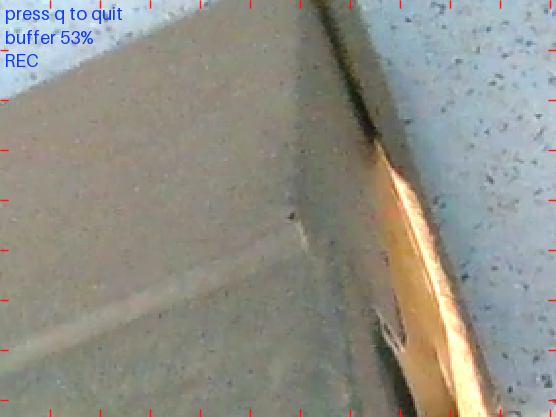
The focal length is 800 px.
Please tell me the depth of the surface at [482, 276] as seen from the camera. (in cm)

That's 26.4 cm.

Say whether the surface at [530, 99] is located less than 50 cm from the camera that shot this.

Yes

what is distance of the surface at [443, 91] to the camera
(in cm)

It's about 27.7 cm away.

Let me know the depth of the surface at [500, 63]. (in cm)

Roughly 27.2 cm from the viewpoint.

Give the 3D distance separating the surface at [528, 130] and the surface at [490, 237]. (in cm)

3.9 cm

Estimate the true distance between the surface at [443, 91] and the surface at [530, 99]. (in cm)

Roughly 3.0 cm.

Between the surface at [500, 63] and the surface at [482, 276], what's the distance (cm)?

My estimate is 7.3 cm.

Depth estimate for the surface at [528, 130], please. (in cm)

About 26.6 cm.

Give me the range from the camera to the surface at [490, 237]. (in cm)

About 26.4 cm.

